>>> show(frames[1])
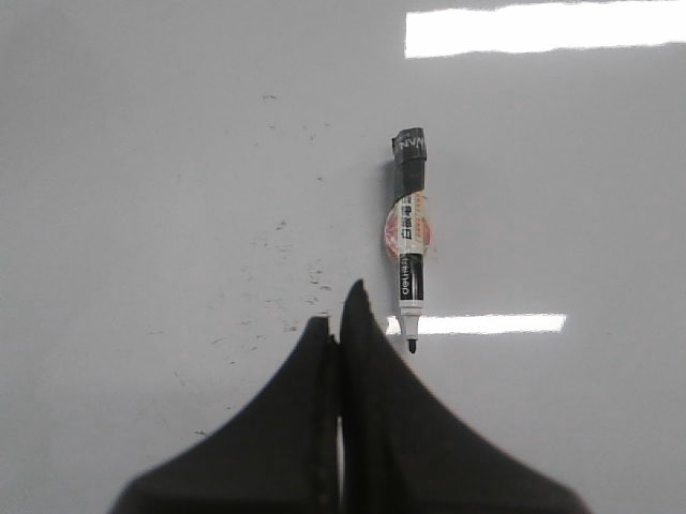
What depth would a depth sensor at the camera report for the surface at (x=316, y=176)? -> 35.0cm
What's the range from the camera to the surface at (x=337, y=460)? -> 7.9cm
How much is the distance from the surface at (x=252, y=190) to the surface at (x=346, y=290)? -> 9.2cm
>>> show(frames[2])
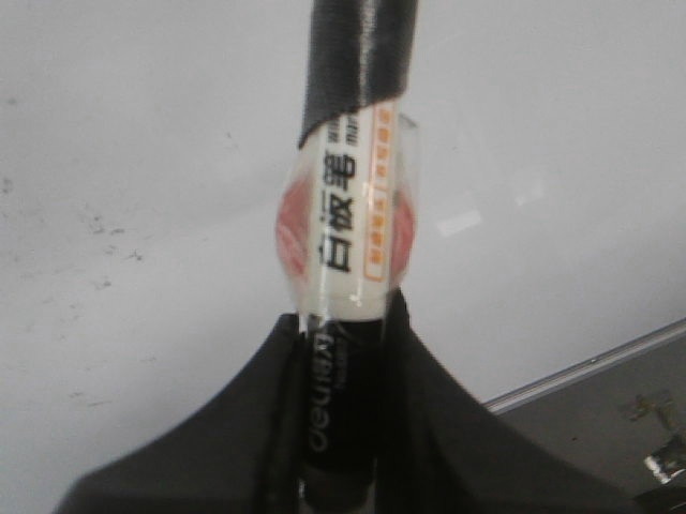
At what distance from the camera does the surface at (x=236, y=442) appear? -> 6.7cm
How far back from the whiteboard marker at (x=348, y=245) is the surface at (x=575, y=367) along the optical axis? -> 29.4cm
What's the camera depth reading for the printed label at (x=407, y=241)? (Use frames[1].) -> 31.1cm
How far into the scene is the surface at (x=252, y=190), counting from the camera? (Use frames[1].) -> 34.9cm
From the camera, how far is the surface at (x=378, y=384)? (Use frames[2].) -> 10.1cm
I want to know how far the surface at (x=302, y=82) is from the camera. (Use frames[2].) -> 23.8cm
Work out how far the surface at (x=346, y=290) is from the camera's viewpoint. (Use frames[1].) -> 33.0cm
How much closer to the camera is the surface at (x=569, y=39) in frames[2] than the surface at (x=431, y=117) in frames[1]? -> 10.1cm
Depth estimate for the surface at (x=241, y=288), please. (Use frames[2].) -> 28.7cm
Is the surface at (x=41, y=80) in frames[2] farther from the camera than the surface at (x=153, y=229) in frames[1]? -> Nope
